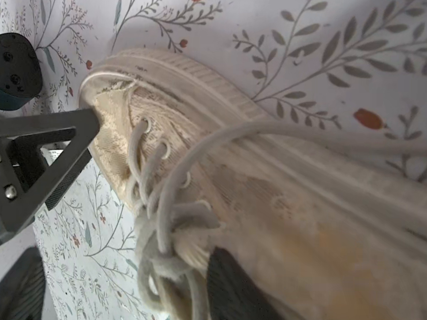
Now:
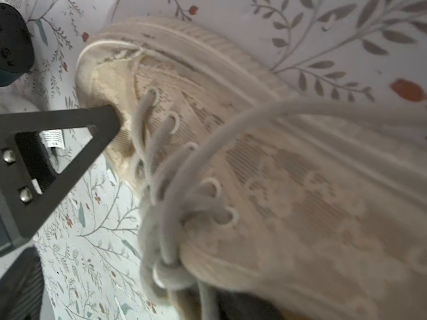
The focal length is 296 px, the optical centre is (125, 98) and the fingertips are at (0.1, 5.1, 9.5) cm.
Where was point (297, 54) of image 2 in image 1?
[274, 85]
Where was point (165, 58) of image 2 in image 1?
[155, 90]
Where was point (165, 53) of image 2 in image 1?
[155, 85]
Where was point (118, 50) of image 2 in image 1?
[115, 81]
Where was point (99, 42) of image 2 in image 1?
[98, 74]
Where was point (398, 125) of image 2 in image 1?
[362, 150]
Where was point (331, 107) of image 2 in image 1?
[302, 132]
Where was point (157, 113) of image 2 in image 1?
[150, 140]
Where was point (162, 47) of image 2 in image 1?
[152, 79]
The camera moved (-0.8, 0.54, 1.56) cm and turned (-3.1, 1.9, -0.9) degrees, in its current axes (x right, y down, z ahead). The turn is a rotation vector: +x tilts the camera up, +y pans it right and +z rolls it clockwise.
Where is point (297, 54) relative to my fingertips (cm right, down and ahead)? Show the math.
Same point in image 1: (274, 85)
Lens distortion: small
Without the rotation = (274, 85) rotated by (3.1, -1.9, 0.9) degrees = (263, 71)
Parallax in x = 263 - 297 = -34 px
Pixels from centre = 263 - 125 = 138 px
Depth = (focal length · move right - pixels from centre · move ahead) / parallax = (296 · (-0.8) - 138 · 1.56) / (-34) = (-236.8 - 215.28) / (-34) = -452.08 / (-34) = 13.3 cm
Right of the camera ≈ 7.8 cm
Down from the camera ≈ -1.8 cm
Offset = (right, down, depth) - fingertips = (7.8, -1.8, 13.3) - (0.1, 5.1, 9.5) = (7.7, -6.9, 3.8) cm
Between the fingers? no
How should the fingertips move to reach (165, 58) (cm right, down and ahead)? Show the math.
Same point in image 1: (155, 90)
Lens distortion: small
Without the rotation = (155, 90) rotated by (3.1, -1.9, 0.9) degrees = (145, 74)
Parallax in x = 145 - 165 = -20 px
Pixels from centre = 145 - 125 = 20 px
Depth = (focal length · move right - pixels from centre · move ahead) / parallax = (296 · (-0.8) - 20 · 1.56) / (-20) = (-236.8 - 31.2) / (-20) = -268 / (-20) = 13.4 cm
Right of the camera = (x - centre x) · depth / focal length = (165 - 125) · 13.4 / 296 = 1.8 cm
Down from the camera = (y - centre y) · depth / focal length = (58 - 98) · 13.4 / 296 = -1.8 cm
Offset = (right, down, depth) - fingertips = (1.8, -1.8, 13.4) - (0.1, 5.1, 9.5) = (1.7, -6.9, 3.9) cm
Between the fingers? no
